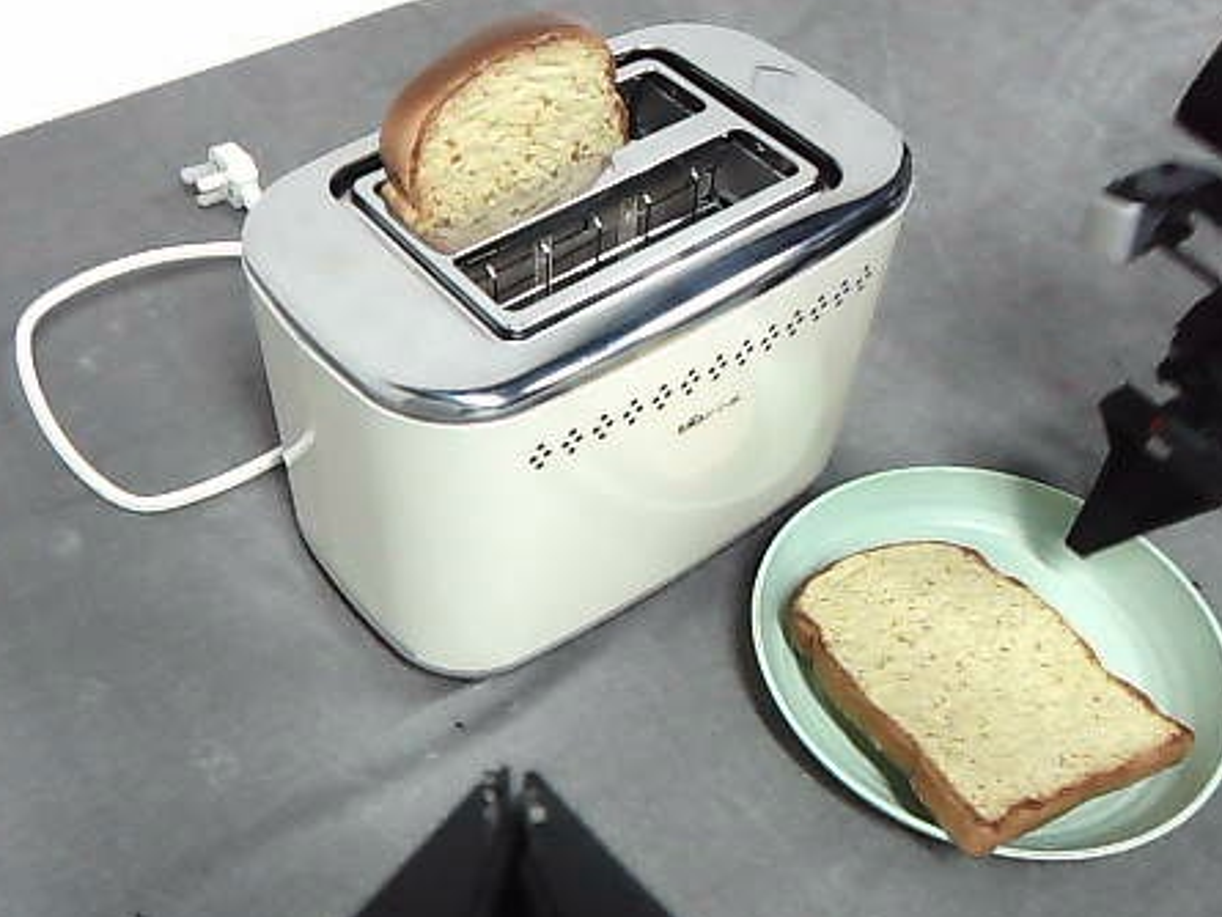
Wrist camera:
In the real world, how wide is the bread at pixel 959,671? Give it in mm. 132 mm.
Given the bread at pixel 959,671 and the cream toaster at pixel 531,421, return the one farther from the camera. The bread.
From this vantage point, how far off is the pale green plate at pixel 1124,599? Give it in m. 0.560 m.
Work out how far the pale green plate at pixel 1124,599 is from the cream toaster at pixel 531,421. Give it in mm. 311 mm.
